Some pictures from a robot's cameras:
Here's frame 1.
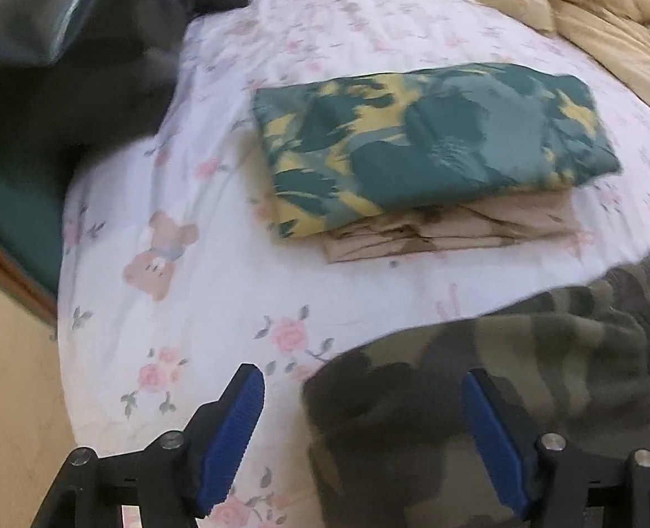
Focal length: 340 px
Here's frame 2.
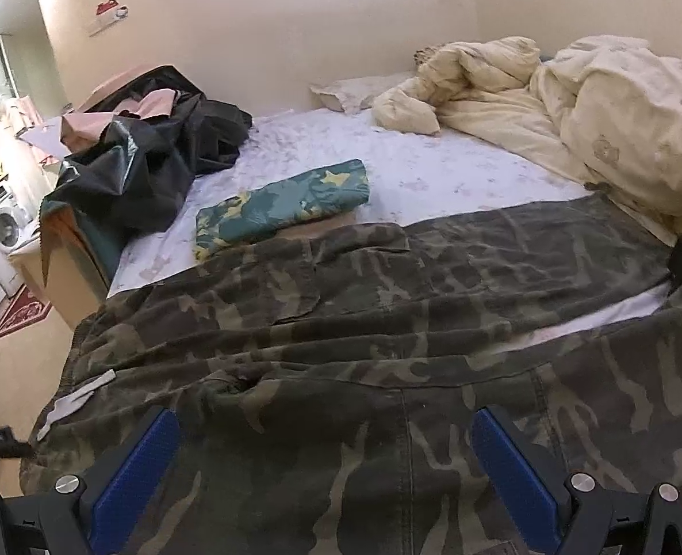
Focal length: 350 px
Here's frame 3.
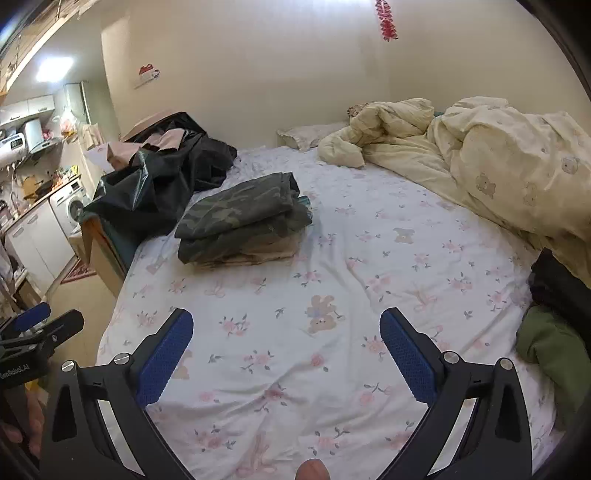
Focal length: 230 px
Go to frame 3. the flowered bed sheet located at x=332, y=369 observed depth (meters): 0.264
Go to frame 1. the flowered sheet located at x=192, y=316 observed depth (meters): 0.206
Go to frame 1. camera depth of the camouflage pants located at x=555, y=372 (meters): 0.122
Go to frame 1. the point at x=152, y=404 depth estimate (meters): 0.178
